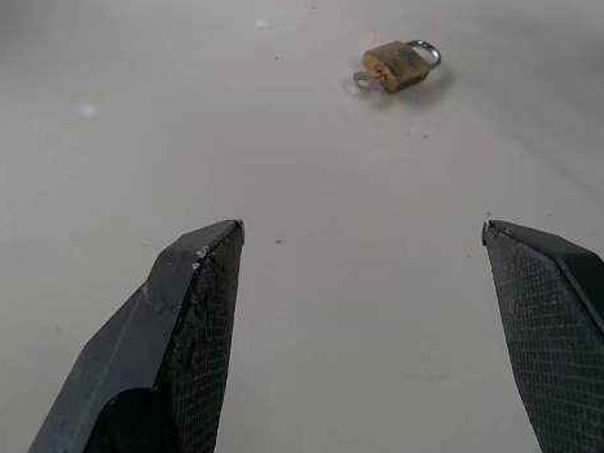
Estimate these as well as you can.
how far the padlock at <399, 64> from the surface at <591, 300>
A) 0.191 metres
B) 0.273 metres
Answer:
A
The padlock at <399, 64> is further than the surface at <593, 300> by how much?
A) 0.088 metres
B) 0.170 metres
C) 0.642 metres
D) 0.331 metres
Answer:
B
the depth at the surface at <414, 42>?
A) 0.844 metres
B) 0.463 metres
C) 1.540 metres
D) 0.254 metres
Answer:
D
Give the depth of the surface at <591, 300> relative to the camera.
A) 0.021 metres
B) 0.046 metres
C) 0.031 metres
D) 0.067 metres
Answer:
D
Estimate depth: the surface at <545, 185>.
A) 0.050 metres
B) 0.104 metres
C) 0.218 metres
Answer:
C
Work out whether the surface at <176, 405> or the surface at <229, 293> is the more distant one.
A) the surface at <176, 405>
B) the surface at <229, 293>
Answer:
B
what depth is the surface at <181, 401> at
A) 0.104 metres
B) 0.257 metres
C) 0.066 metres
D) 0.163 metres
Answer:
C
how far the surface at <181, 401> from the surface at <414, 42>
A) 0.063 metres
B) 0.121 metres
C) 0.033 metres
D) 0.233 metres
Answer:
D
